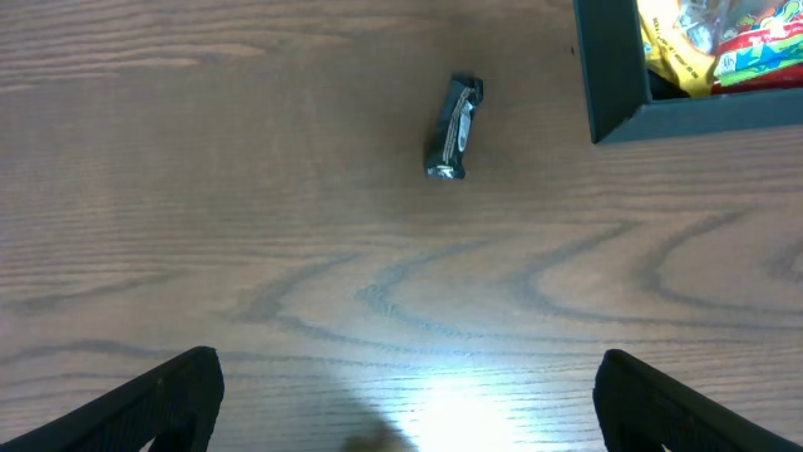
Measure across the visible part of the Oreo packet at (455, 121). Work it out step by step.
Real size ≈ 8.3 cm
Opposite edges: (442, 179), (466, 75)
Size in the image = √((466 − 442)² + (179 − 75)²) = 107 px
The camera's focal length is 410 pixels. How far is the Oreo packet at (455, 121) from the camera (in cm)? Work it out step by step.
Distance from the camera = focal length × real size / size in the image = 410 × 8.3 / 107 = 31.8 cm
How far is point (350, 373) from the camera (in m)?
0.315
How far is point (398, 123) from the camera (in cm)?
33.2
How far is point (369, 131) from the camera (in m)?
0.333
